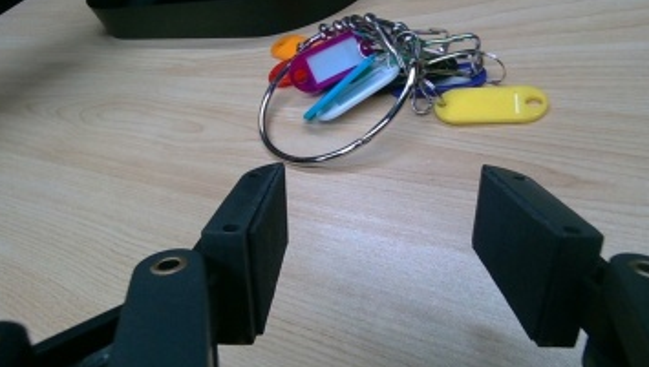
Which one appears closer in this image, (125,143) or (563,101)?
(563,101)

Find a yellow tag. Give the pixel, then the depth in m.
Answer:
(494, 106), 0.169 m

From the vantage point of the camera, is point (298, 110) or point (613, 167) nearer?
point (613, 167)

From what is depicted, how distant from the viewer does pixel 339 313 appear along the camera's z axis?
13.6 centimetres

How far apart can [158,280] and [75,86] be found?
328mm

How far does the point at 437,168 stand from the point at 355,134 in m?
0.046

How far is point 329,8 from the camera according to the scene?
275 millimetres

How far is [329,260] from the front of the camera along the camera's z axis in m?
0.150

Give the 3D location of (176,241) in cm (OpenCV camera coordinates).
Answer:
(-6.5, 2.6, 18.1)

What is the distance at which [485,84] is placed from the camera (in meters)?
0.185

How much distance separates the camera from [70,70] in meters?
0.352

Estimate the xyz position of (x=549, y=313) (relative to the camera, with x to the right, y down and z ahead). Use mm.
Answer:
(42, 24, 72)

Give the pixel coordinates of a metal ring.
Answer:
(406, 90)

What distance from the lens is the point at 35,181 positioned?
25.2 centimetres

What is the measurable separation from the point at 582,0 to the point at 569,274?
20.4 centimetres

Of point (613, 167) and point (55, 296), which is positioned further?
point (55, 296)

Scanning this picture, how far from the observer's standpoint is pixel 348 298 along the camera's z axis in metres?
0.138

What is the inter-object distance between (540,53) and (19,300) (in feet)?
0.887

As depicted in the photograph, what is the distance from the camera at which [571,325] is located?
72mm
